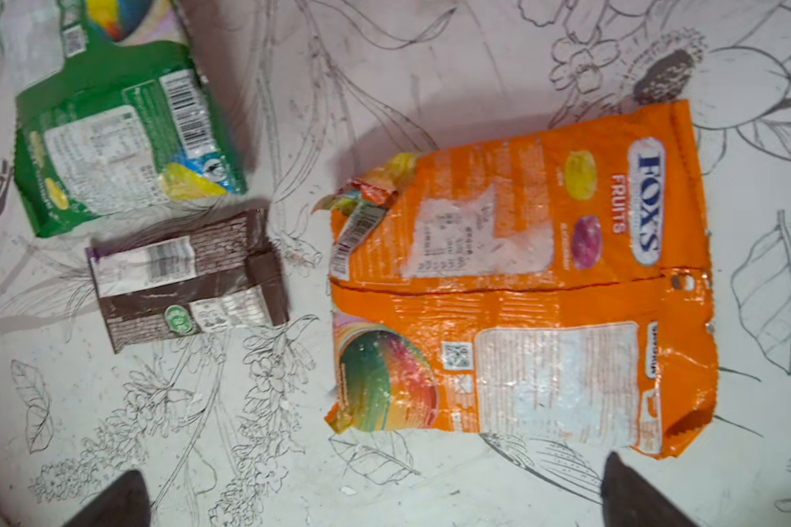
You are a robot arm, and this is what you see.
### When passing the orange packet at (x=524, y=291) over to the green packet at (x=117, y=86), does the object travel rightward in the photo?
no

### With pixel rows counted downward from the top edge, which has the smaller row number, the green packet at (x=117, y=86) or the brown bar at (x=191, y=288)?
the green packet

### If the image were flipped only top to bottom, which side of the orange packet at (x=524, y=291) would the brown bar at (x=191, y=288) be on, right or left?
left

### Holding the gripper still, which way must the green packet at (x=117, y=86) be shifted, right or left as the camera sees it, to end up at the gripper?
right

